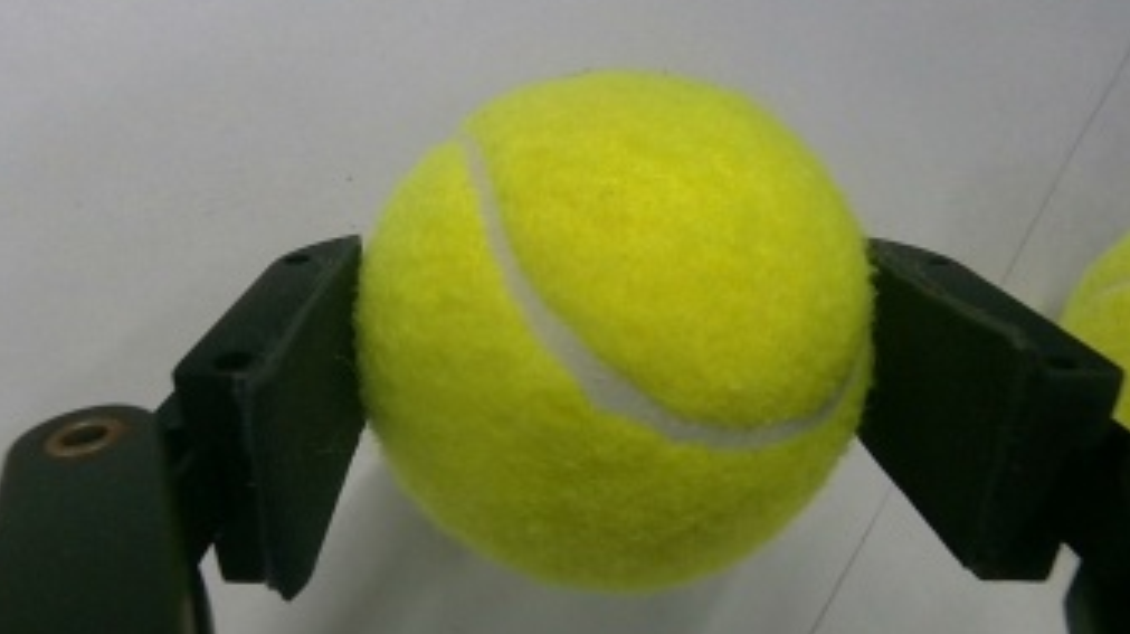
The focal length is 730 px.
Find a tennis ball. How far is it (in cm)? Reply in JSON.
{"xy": [615, 283], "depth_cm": 6.2}
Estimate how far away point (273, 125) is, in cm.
16.3
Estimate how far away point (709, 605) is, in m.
0.142
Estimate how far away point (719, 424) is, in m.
0.065
